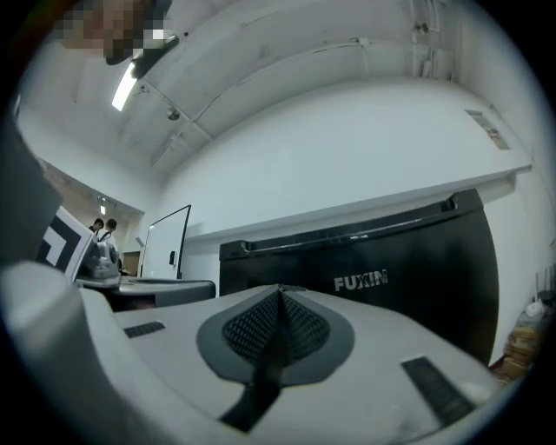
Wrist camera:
- In this picture, how far from the camera is the spot at (248, 275)?
- Maybe 153 millimetres.
- Depth to the black cabinet at pixel (390, 279), please. Write 'none' for anything that's not in the picture.
- About 87 millimetres from the camera.
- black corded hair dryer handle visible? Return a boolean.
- false
